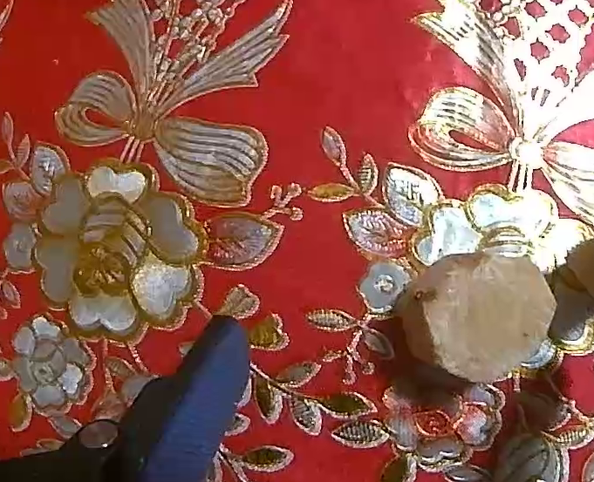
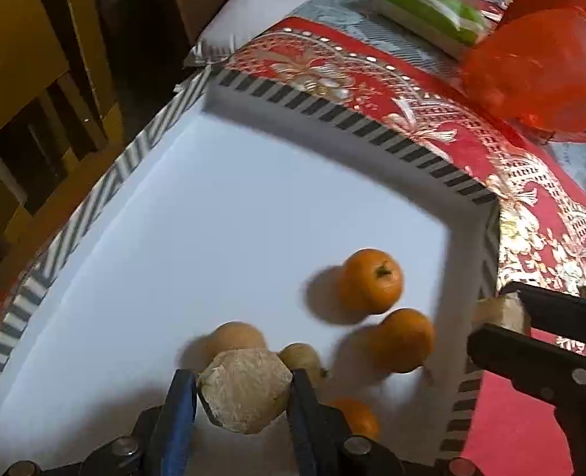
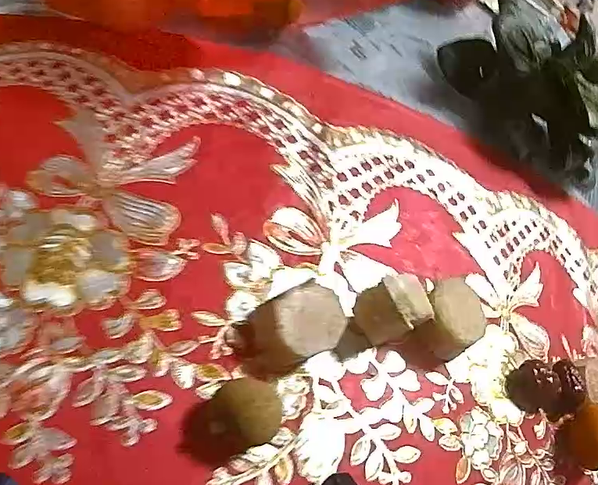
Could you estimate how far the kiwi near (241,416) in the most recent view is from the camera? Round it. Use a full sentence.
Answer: The kiwi near (241,416) in the most recent view has a depth from the camera of 6 inches.
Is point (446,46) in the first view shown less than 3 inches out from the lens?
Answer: no
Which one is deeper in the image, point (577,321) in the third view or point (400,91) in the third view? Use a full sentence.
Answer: Of the pair point (400,91) in the third view and point (577,321) in the third view, the one farther out is point (400,91) in the third view.
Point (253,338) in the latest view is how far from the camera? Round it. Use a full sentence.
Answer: Point (253,338) in the latest view lies at roughly 7 inches from the camera.
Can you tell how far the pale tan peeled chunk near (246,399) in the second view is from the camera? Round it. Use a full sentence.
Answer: The range from the camera to the pale tan peeled chunk near (246,399) in the second view is 4 inches.
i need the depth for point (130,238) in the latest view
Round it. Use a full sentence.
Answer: From the lens, point (130,238) in the latest view is about 7 inches away.
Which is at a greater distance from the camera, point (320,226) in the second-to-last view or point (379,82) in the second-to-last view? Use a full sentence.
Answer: Out of point (320,226) in the second-to-last view and point (379,82) in the second-to-last view, the one further from the camera is point (379,82) in the second-to-last view.
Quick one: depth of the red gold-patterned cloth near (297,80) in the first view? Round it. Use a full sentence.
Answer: The camera is separated from the red gold-patterned cloth near (297,80) in the first view by 6 inches.
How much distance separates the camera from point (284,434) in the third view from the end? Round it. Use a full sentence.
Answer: Point (284,434) in the third view from the end is at a depth of 5 inches.
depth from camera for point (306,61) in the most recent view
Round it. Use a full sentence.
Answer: The camera sees point (306,61) in the most recent view at a depth of 12 inches.
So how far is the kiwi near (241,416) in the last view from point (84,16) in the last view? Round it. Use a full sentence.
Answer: The segment joining the kiwi near (241,416) in the last view and point (84,16) in the last view has a length of 10 inches.
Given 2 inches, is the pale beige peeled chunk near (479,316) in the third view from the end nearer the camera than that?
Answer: no
